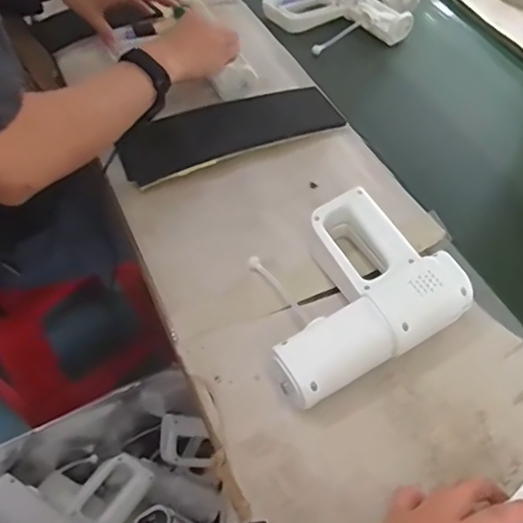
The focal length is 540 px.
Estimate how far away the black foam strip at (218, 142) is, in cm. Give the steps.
Edges: (121, 166), (328, 100)
Physical span ≈ 30.0 cm
Apparent span = √((328 − 121)² + (166 − 100)²) = 217 px
Depth = focal length × physical span ÷ apparent span = 540 × 30.0 ÷ 217 = 74.7 cm
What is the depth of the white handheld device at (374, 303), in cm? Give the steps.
Edges: (274, 375), (461, 267)
Physical span ≈ 22.0 cm
Apparent span = √((461 − 274)² + (375 − 267)²) = 216 px
Depth = focal length × physical span ÷ apparent span = 540 × 22.0 ÷ 216 = 55.0 cm
